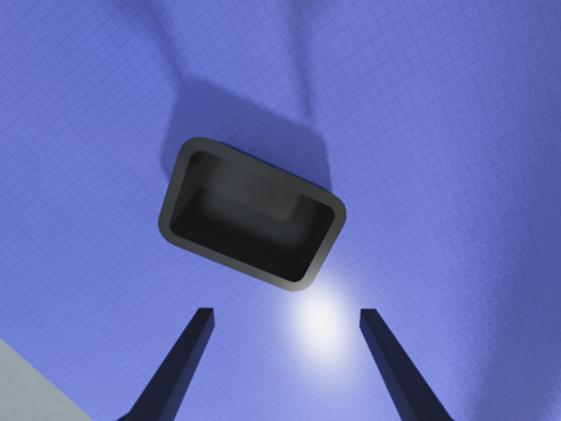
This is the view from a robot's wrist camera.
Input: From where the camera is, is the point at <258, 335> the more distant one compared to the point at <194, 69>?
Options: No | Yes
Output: Yes
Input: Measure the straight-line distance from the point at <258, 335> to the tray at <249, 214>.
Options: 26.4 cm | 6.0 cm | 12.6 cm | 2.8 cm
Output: 12.6 cm
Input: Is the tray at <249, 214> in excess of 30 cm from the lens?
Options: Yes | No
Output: No
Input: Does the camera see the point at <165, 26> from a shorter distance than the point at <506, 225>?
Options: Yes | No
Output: Yes
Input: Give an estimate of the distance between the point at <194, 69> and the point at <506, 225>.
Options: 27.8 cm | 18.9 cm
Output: 27.8 cm
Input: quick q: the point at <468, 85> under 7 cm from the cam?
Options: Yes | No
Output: No
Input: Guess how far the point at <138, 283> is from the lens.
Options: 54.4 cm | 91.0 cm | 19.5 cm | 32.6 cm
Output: 19.5 cm
